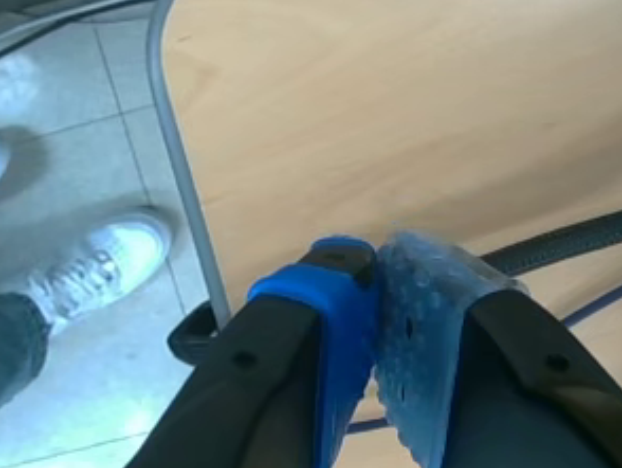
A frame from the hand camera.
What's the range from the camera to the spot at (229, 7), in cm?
About 37.1 cm.
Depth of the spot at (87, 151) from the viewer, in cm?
Its depth is about 109.7 cm.
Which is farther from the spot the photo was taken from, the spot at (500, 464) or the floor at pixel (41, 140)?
The floor at pixel (41, 140) lies farther out.
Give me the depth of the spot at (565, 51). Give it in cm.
Somewhere near 37.6 cm.
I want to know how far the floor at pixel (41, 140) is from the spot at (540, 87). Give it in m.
That's roughly 0.851 m.
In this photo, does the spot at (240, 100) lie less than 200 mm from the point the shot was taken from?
No
